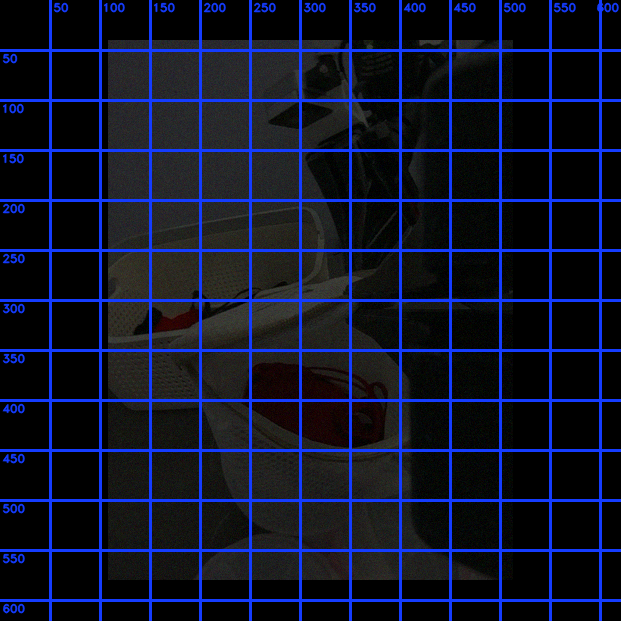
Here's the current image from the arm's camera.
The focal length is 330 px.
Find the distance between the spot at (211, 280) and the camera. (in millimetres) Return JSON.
{"estimate_mm": 654}
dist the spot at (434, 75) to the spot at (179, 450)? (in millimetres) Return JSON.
{"estimate_mm": 507}
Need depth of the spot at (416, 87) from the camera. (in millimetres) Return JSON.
{"estimate_mm": 295}
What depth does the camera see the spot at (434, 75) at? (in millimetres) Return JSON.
{"estimate_mm": 33}
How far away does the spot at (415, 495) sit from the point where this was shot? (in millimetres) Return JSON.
{"estimate_mm": 34}
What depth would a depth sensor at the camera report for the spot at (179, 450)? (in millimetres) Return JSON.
{"estimate_mm": 447}
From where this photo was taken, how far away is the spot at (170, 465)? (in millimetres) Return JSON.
{"estimate_mm": 430}
